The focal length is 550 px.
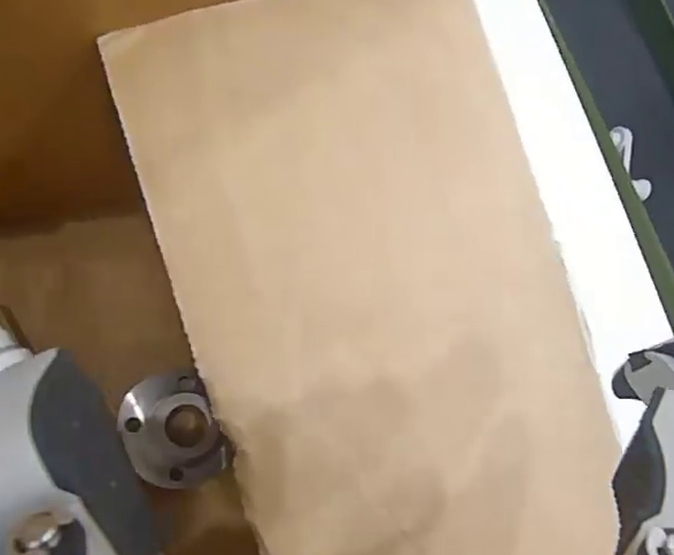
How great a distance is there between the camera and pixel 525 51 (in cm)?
47.2

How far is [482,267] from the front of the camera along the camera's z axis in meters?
0.170

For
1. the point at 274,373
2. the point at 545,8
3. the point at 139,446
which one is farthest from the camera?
the point at 545,8

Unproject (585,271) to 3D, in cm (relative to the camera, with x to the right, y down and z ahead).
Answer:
(19.8, -0.6, 43.2)

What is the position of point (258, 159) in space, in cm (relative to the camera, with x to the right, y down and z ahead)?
(-2.2, -3.3, 16.6)

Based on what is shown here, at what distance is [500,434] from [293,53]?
0.130m

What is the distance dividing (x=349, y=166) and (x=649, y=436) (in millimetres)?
110

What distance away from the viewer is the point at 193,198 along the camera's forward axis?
6.35 inches

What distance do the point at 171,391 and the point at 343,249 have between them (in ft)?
0.463

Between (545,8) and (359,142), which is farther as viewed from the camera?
(545,8)

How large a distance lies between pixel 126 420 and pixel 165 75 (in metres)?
0.155

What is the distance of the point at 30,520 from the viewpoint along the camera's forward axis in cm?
7.7

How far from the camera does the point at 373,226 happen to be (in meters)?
0.167

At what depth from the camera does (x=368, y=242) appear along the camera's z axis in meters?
0.165

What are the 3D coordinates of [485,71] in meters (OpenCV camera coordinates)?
(0.048, -0.066, 0.184)

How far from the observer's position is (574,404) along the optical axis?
16.5 cm

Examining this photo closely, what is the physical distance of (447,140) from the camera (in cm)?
17.6

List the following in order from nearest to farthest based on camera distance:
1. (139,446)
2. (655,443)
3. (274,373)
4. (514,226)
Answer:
(655,443), (274,373), (514,226), (139,446)

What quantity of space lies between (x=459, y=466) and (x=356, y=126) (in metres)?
0.106

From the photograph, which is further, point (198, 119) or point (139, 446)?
point (139, 446)

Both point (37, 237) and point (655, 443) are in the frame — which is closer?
point (655, 443)

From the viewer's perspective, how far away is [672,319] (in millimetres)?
744

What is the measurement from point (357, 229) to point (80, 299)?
158 mm
